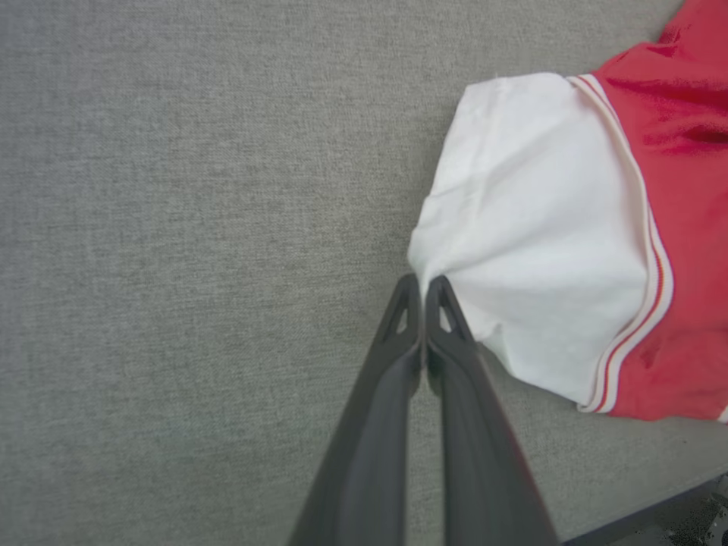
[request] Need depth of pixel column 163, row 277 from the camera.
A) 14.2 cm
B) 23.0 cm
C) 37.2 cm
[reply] A) 14.2 cm
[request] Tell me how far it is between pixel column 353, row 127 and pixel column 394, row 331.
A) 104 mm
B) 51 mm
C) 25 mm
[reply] A) 104 mm
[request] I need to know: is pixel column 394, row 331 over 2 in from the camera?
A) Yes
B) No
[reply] A) Yes
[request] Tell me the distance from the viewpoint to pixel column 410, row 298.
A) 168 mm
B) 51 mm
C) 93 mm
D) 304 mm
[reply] C) 93 mm
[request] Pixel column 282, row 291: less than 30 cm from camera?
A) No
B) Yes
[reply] B) Yes
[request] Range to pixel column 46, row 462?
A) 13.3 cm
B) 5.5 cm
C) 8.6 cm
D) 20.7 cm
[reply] A) 13.3 cm
